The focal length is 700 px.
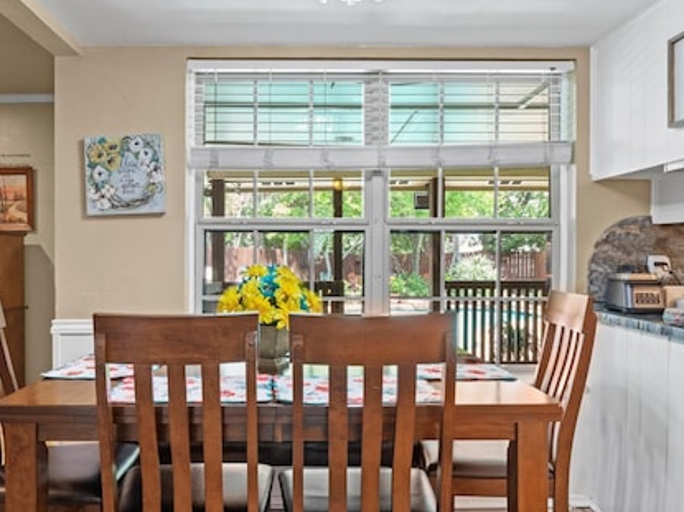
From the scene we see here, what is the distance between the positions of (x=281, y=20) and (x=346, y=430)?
86.5 inches

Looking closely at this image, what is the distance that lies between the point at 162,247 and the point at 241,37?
1.18 m

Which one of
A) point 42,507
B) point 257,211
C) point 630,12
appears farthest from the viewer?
point 257,211

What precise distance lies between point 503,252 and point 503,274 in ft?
0.39

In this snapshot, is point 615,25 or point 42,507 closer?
point 42,507

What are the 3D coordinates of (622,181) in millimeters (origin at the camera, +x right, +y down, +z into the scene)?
(1468, -392, 3812)

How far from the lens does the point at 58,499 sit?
207 centimetres

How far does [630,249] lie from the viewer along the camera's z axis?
3.82 meters

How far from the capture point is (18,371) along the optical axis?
505 cm

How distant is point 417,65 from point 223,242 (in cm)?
144

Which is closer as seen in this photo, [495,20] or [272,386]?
[272,386]

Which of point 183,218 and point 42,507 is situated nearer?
point 42,507

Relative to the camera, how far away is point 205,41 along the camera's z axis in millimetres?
3628

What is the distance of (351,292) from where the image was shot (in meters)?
3.96

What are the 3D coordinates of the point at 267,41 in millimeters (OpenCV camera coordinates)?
(-394, -1130, 3656)

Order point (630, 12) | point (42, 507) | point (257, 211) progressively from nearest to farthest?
point (42, 507) → point (630, 12) → point (257, 211)

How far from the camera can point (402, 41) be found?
12.1 feet

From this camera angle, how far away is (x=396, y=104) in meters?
3.92

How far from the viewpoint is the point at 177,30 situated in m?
3.42

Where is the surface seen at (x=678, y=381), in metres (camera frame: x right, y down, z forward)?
(1.24, 0.46, 2.70)

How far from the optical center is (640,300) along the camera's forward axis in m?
3.33

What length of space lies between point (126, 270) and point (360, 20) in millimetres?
1769

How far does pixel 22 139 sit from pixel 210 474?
4.37 m
